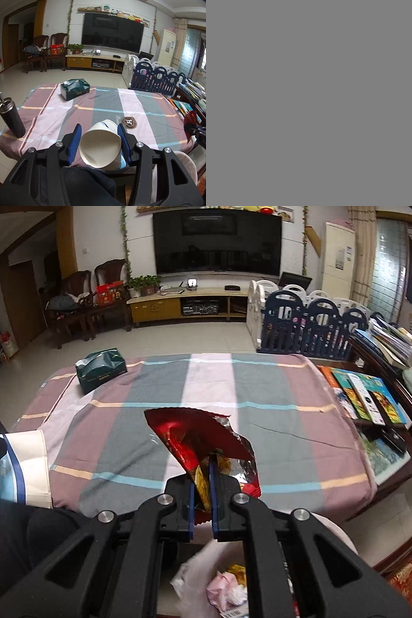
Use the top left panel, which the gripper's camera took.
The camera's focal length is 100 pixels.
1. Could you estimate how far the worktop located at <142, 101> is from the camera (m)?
around 0.620 m
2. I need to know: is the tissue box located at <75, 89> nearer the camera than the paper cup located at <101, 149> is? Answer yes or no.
no
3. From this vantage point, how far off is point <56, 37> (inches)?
around 82.6 in
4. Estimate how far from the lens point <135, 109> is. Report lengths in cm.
around 53.7 cm
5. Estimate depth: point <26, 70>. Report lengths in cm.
around 201.7 cm
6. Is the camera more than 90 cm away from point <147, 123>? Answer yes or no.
no
